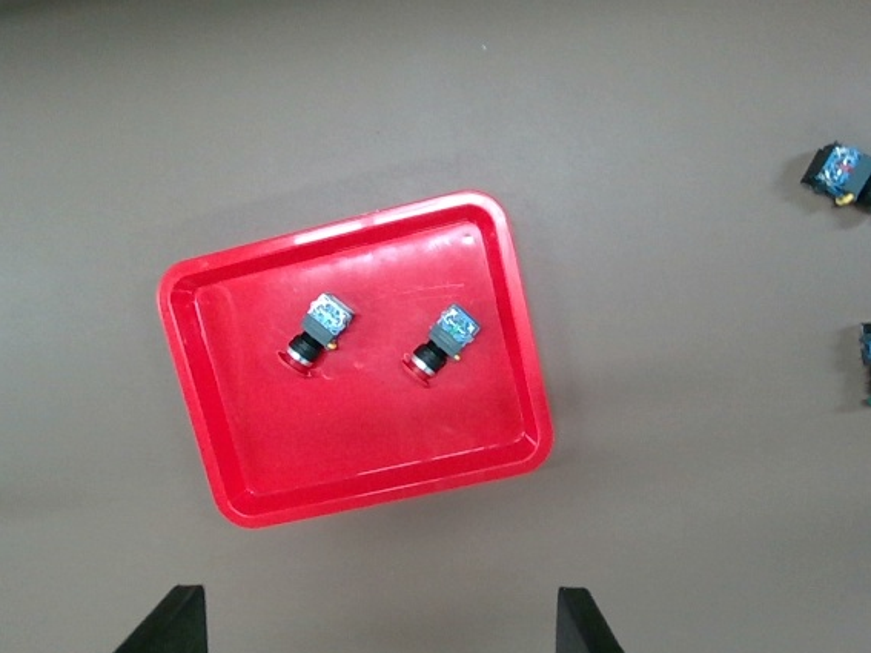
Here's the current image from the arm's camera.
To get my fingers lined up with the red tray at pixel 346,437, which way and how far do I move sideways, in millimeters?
64 mm left
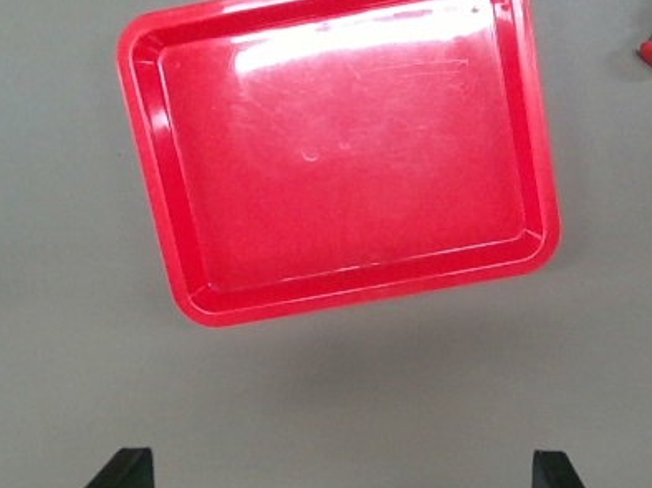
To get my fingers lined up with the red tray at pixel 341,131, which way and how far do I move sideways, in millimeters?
28 mm left
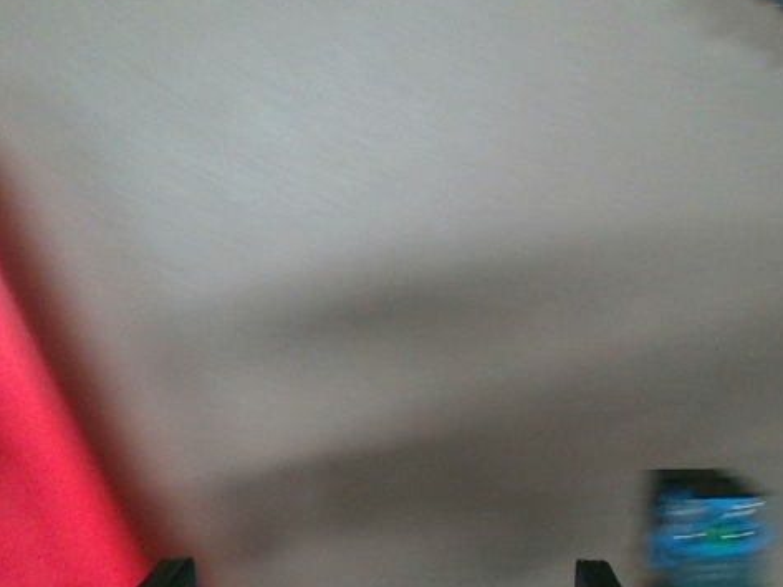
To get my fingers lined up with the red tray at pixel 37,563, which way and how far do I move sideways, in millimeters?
132 mm left
